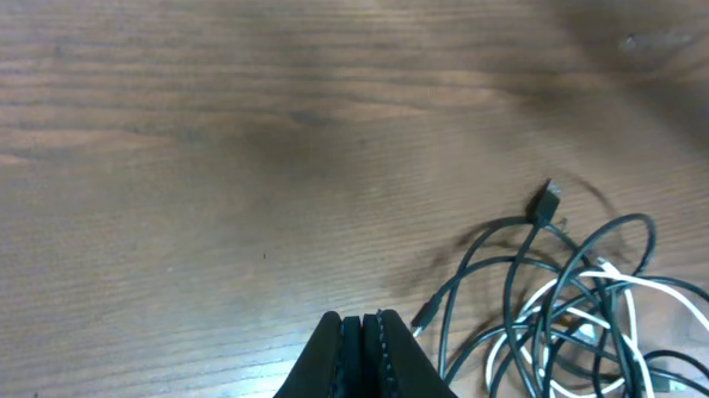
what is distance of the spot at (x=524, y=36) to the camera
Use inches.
The spot at (x=524, y=36) sits about 13.1 inches away.
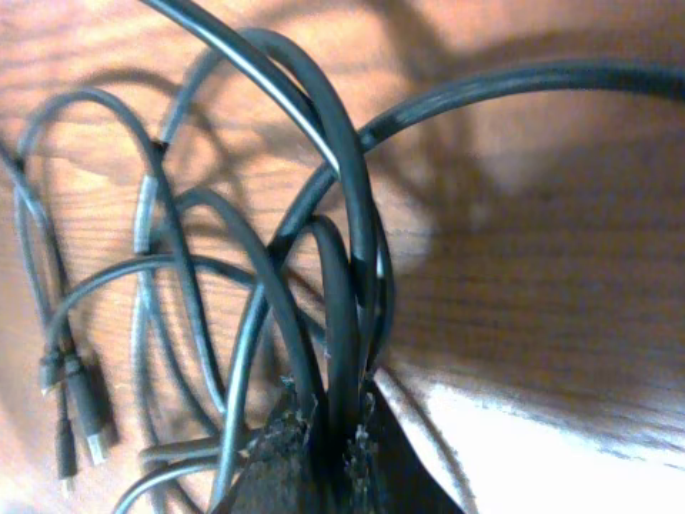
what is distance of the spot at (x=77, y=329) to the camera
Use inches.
The spot at (x=77, y=329) sits about 8.0 inches away.
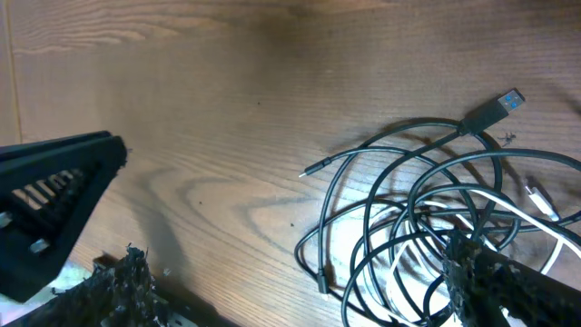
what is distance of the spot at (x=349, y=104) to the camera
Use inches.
The spot at (x=349, y=104) sits about 10.8 inches away.
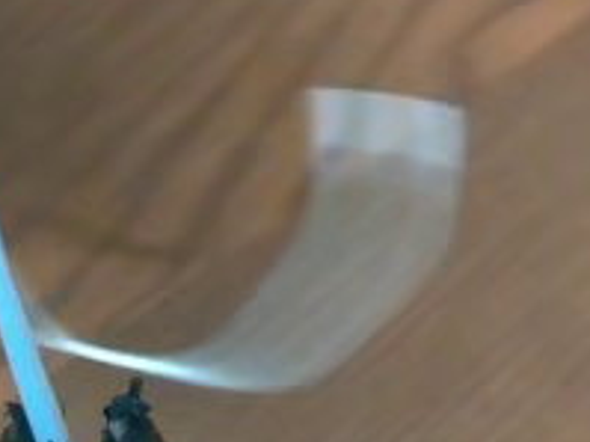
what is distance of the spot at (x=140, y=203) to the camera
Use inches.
The spot at (x=140, y=203) sits about 12.6 inches away.
